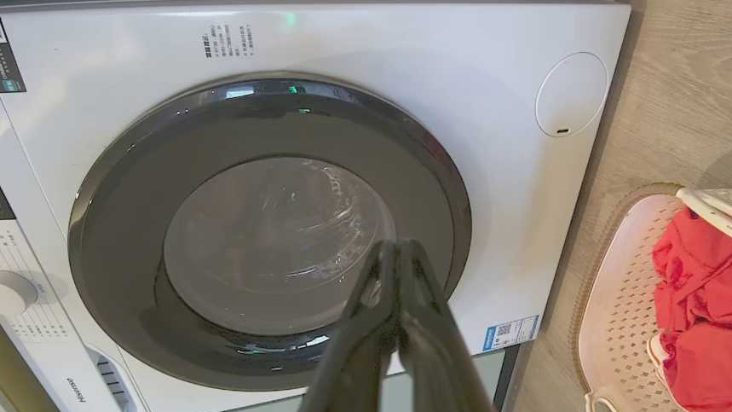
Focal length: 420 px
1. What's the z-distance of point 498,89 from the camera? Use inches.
about 19.8 inches
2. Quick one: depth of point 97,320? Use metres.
about 0.530 metres
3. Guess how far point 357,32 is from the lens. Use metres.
about 0.438 metres
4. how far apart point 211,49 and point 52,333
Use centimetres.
about 42.6 centimetres
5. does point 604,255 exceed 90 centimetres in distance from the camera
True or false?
false
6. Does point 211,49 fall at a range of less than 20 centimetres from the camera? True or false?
false
